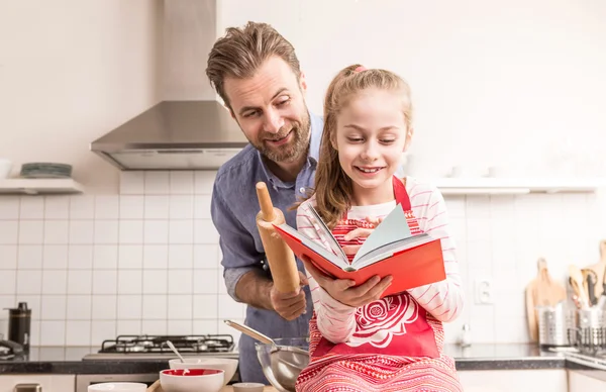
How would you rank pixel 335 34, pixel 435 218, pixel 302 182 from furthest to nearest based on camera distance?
1. pixel 335 34
2. pixel 302 182
3. pixel 435 218

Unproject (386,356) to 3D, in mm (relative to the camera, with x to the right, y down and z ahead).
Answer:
(157, 301, 1272)

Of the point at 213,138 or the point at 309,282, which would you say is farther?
the point at 213,138

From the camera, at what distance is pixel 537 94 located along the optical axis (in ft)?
11.3

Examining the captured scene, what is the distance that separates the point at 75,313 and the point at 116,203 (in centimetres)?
57

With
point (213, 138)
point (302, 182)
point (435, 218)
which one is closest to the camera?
point (435, 218)

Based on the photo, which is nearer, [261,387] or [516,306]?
[261,387]

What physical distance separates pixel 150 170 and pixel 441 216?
222cm

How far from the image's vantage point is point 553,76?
11.4 ft

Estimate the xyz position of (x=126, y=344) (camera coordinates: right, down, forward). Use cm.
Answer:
(-77, 65, 296)

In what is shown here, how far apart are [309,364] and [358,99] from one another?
529 mm

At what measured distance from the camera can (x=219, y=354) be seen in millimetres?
2750

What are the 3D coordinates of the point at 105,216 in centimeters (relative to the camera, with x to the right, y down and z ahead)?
(-97, 10, 334)

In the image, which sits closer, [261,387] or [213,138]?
[261,387]

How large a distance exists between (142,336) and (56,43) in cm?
153

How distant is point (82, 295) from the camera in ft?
10.8

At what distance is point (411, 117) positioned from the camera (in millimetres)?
1386

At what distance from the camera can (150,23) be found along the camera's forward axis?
11.2 feet

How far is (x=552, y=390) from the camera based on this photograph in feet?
9.18

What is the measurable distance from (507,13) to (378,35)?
0.69 metres

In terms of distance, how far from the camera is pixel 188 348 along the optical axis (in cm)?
290

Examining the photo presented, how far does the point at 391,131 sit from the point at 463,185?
1.96m

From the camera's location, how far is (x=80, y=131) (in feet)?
11.0
